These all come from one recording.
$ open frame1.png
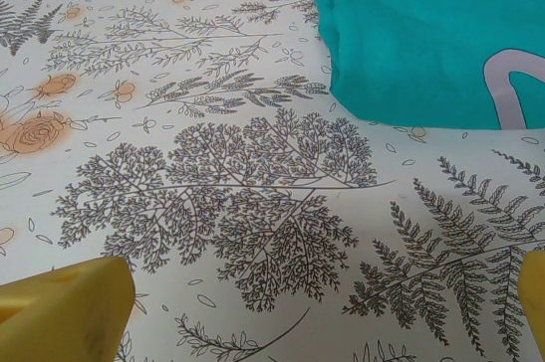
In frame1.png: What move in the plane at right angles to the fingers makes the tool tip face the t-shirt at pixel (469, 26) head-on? 7.7 cm to the right; 3.3 cm up.
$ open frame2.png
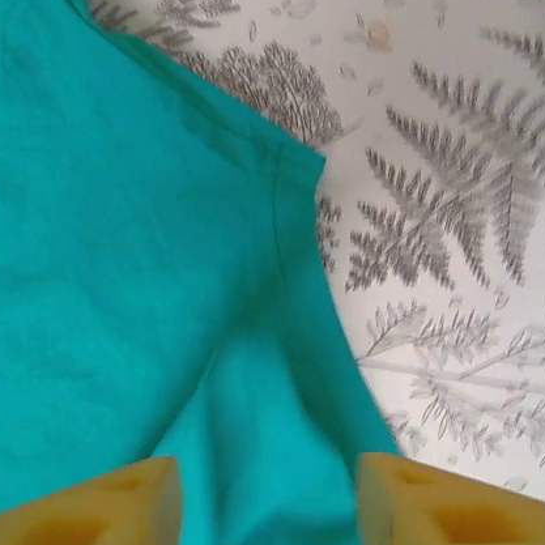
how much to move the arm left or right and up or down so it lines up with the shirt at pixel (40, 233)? 9.0 cm to the left; 0.5 cm up.
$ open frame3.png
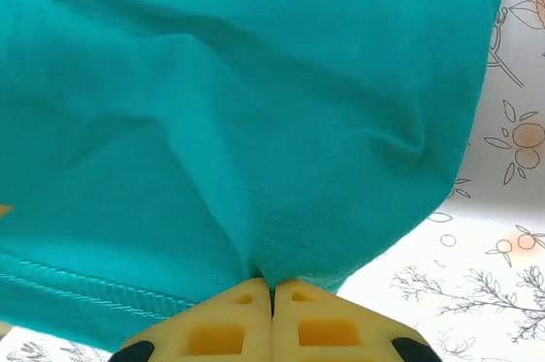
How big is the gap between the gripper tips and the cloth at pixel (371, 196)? 7.6 cm.
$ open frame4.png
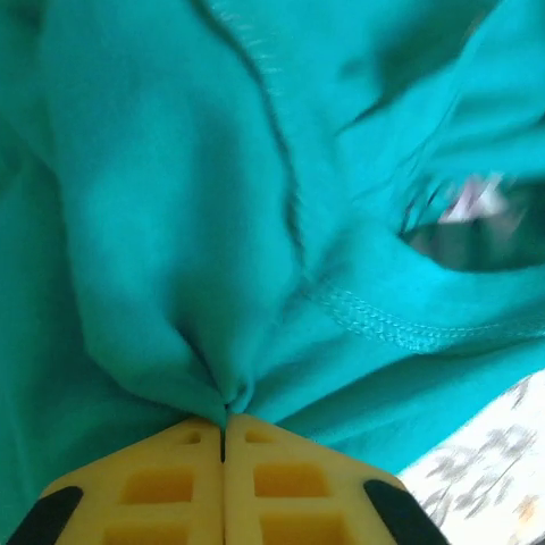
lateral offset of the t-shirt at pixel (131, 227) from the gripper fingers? 2.2 cm to the left.
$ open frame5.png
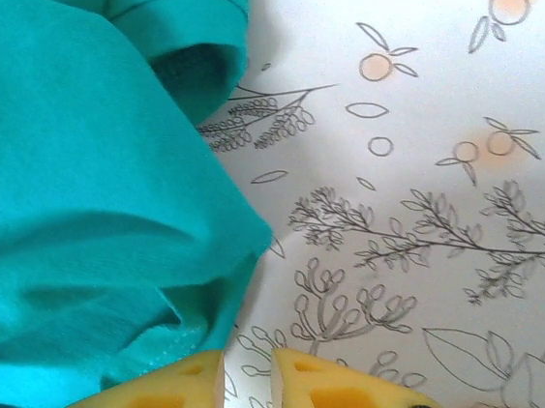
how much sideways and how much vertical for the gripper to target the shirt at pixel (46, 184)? 4.2 cm to the left; 4.6 cm up.
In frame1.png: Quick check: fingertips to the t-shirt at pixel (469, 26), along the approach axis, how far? 13.7 cm.
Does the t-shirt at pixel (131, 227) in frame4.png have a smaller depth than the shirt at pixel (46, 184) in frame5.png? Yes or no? No.
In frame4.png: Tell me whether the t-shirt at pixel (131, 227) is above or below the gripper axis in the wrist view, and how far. 3.4 cm up.
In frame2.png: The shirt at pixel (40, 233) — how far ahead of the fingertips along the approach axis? 12.4 cm.
